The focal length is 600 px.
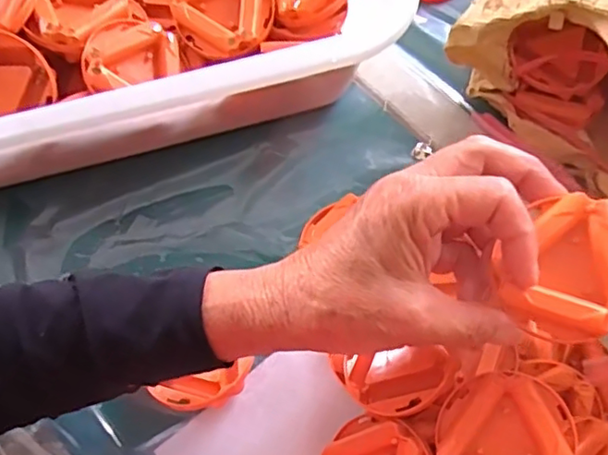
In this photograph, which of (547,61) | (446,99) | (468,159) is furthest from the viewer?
(446,99)

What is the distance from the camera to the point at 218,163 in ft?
1.397

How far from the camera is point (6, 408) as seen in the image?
0.266m

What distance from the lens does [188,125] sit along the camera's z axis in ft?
1.308

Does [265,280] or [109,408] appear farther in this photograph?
[109,408]

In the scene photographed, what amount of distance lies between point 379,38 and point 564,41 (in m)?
0.139

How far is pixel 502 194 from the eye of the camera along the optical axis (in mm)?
235

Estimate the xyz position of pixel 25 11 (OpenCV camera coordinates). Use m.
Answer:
(-0.170, -0.130, 0.402)

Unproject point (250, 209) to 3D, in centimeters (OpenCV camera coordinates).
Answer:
(-3.5, -1.1, 41.0)

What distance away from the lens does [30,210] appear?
42.2 centimetres

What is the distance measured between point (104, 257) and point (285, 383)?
15.1 centimetres

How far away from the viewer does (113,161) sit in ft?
1.406

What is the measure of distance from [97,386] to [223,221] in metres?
0.159

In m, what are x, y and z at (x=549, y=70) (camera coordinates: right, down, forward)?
(0.160, -0.100, 0.395)

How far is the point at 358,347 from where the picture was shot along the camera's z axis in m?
0.238

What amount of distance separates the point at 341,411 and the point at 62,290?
16.3 centimetres

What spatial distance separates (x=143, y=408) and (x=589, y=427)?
0.810 feet

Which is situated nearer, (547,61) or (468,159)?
(468,159)

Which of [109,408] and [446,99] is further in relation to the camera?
[446,99]

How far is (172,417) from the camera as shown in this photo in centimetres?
34.5

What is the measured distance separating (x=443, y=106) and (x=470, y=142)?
176mm

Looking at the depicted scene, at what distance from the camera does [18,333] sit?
25.6 cm

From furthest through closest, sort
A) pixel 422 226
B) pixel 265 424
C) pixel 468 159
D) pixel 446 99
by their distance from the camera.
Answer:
pixel 446 99 → pixel 265 424 → pixel 468 159 → pixel 422 226
